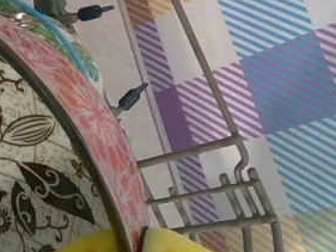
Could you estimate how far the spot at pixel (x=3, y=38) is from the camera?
8.6 centimeters

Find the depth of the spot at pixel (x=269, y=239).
54.7 centimeters

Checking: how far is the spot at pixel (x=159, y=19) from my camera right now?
57.8 centimeters

